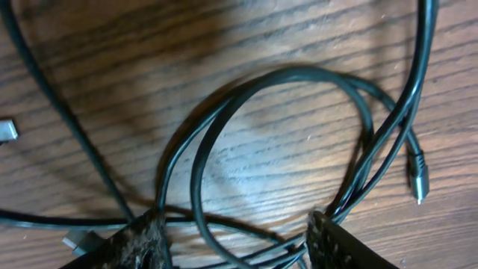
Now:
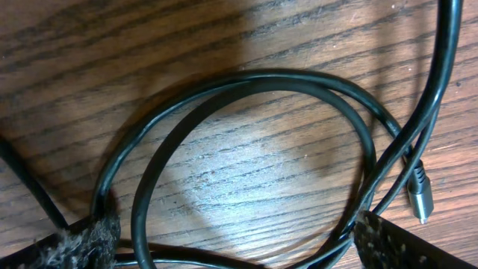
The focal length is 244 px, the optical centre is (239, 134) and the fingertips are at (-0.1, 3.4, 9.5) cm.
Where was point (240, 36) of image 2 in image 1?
[261, 37]
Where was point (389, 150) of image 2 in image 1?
[378, 133]
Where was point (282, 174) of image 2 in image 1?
[288, 153]
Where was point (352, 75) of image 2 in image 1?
[349, 71]
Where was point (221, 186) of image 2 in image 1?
[238, 162]
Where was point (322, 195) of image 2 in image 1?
[321, 172]
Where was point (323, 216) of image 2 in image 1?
[321, 191]
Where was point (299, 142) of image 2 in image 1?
[304, 125]
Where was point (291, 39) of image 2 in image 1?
[301, 40]
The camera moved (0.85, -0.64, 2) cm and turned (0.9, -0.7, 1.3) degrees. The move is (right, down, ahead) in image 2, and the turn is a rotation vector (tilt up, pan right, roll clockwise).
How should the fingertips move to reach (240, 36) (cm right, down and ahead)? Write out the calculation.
In image 1: (261, 37)
Lens distortion: small
Without the rotation = (261, 37) rotated by (-0.9, 0.7, -1.3) degrees = (262, 41)
Shift in x = 262 - 240 = 22 px
Pixels from centre = 262 - 239 = 23 px
Depth = (focal length × move right - pixels from centre × move ahead) / shift = (244 × 0.85 - 23 × 2) / 22 = (207.4 - 46) / 22 = 161.4 / 22 = 7.3 cm
Right of the camera = (x - centre x) × depth / focal length = (240 - 239) × 7.3 / 244 = 0.0 cm
Down from the camera = (y - centre y) × depth / focal length = (36 - 134) × 7.3 / 244 = -2.9 cm
From the fingertips = (right, down, depth) - fingertips = (0.0, -2.9, 7.3) - (-0.1, 3.4, 9.5) = (0.1, -6.3, -2.2) cm
Between the fingers? no
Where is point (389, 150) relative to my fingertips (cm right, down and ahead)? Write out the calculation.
In image 1: (378, 133)
Lens distortion: small
Without the rotation = (378, 133) rotated by (-0.9, 0.7, -1.3) degrees = (382, 134)
Shift in y = 134 - 150 = -16 px
Pixels from centre = 134 - 134 = 0 px
Depth = (focal length × move down - pixels from centre × move ahead) / shift = (244 × (-0.64) - 0 × 2) / (-16) = (-156.16 - 0) / (-16) = -156.16 / (-16) = 9.8 cm
Right of the camera = (x - centre x) × depth / focal length = (389 - 239) × 9.8 / 244 = 6.0 cm
Down from the camera = (y - centre y) × depth / focal length = (150 - 134) × 9.8 / 244 = 0.6 cm
From the fingertips = (right, down, depth) - fingertips = (6.0, 0.6, 9.8) - (-0.1, 3.4, 9.5) = (6.1, -2.8, 0.3) cm
Between the fingers? no
